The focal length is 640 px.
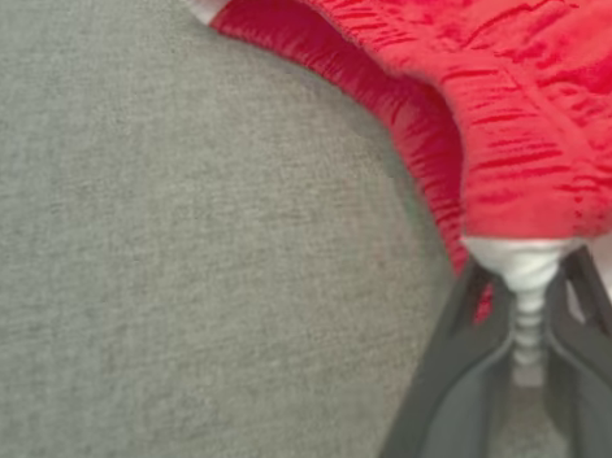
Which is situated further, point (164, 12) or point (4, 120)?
point (164, 12)

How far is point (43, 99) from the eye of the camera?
0.210 m

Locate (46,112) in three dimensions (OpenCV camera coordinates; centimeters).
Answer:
(-7.1, -3.3, 20.6)

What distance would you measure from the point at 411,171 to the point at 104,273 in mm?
77

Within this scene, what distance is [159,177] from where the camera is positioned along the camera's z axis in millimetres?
184

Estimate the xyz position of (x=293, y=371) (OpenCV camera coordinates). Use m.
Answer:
(-0.002, 0.030, 0.144)

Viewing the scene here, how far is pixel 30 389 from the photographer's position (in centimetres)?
15.0

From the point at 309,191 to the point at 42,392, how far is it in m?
0.073

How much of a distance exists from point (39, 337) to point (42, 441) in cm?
2.4

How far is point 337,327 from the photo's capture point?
14.9cm

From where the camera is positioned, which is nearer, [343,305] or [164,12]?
[343,305]

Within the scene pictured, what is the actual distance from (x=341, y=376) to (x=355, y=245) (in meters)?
0.035

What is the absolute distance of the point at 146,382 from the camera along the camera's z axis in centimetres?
14.7

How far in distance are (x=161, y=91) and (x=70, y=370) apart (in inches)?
3.55

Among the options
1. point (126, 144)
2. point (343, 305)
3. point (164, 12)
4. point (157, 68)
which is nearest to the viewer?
point (343, 305)

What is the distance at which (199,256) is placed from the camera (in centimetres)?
16.6

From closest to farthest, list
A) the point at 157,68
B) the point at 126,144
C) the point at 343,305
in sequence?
the point at 343,305, the point at 126,144, the point at 157,68

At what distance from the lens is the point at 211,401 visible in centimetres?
14.2

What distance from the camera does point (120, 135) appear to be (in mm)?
197

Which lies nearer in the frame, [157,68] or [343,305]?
[343,305]

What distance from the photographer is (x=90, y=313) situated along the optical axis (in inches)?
6.29

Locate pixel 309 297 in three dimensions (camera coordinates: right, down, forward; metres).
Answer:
(0.001, 0.016, 0.154)

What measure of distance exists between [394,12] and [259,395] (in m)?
0.107
